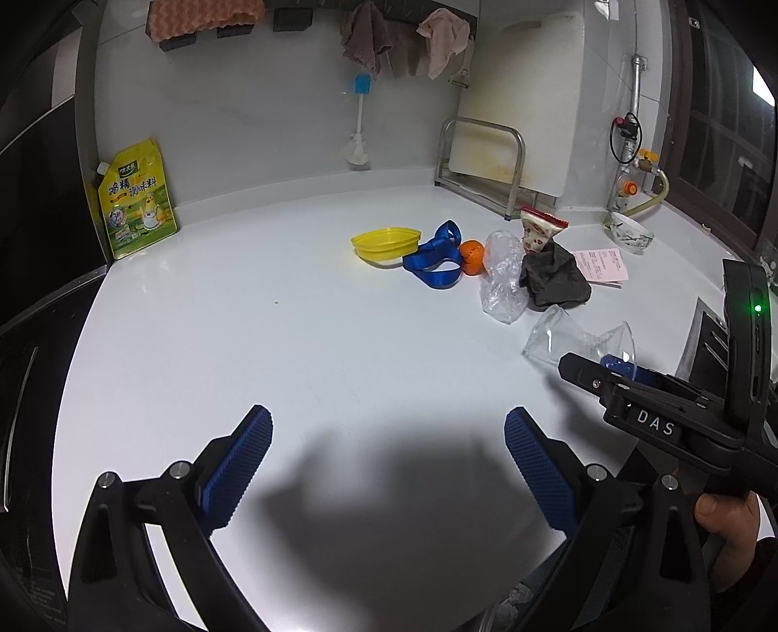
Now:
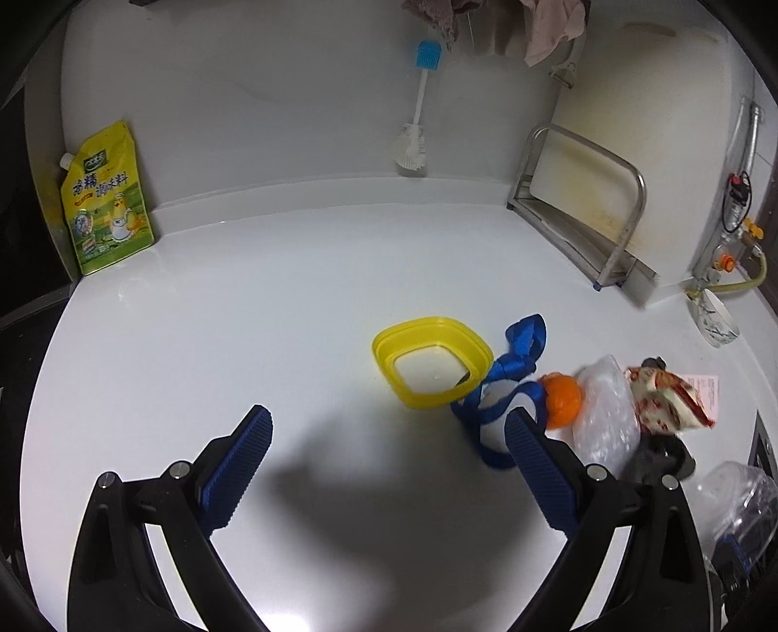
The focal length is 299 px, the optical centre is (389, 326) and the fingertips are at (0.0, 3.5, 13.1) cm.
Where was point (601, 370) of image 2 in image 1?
[494, 233]
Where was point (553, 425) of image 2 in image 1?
[470, 271]
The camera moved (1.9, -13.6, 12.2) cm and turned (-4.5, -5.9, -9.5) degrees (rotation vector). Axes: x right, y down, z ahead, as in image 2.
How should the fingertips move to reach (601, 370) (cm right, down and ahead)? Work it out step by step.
Match in image 1: (494, 233)
Lens distortion: too large to triangulate
Depth ≈ 17.1 cm
Right of the camera ≈ 15.0 cm
Down from the camera ≈ 3.1 cm
Offset = (right, down, depth) - fingertips = (15.0, 3.1, 17.1) - (0.0, 3.5, 13.1) = (15.0, -0.4, 4.0) cm
Between the fingers? no
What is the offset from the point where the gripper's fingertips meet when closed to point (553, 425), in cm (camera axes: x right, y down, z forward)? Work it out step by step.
Match in image 1: (470, 271)
Lens distortion: too large to triangulate
Depth ≈ 17.5 cm
Right of the camera ≈ 11.3 cm
Down from the camera ≈ 6.8 cm
Offset = (right, down, depth) - fingertips = (11.3, 6.8, 17.5) - (0.0, 3.5, 13.1) = (11.3, 3.3, 4.4) cm
Between the fingers? no
